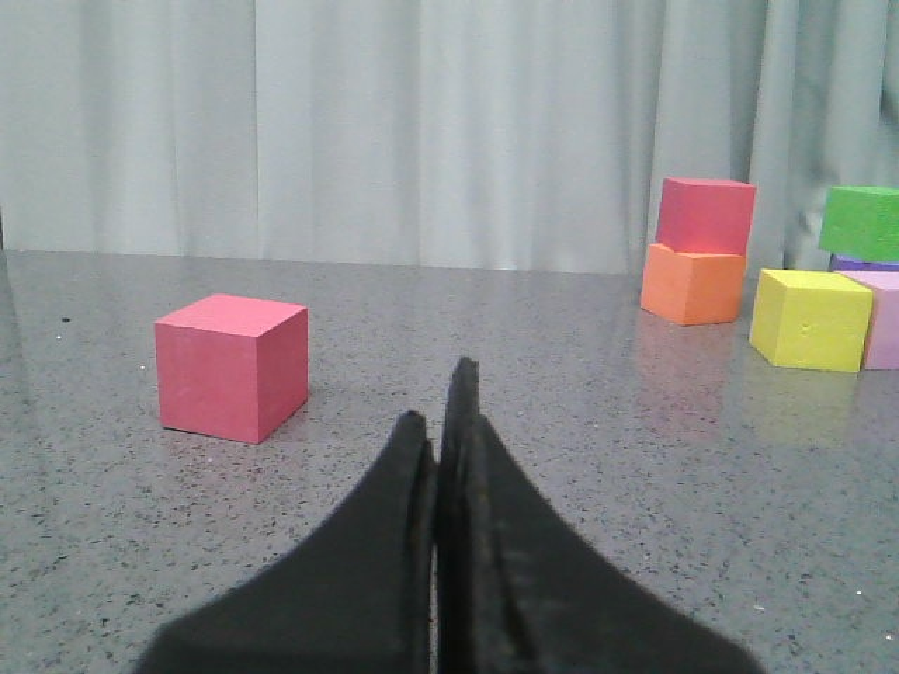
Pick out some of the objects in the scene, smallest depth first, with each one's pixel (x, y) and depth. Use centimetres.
- light pink cube: [235, 368]; 35.8 cm
- yellow cube: [802, 319]; 50.4 cm
- pinkish red cube: [696, 215]; 60.0 cm
- orange cube: [681, 288]; 60.5 cm
- green cube: [858, 222]; 62.3 cm
- purple cube: [837, 261]; 62.8 cm

